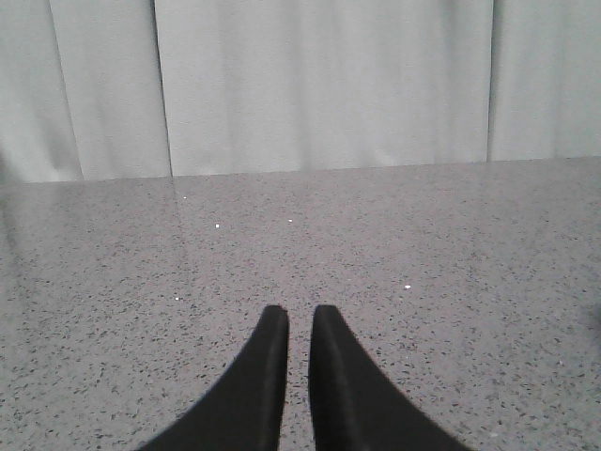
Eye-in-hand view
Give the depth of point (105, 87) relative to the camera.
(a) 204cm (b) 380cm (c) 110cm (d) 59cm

d

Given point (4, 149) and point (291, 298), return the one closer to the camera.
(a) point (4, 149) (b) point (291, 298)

b

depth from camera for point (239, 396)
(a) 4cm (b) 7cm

b

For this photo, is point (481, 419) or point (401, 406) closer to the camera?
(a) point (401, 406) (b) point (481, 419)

a

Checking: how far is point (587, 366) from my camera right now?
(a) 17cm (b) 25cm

b

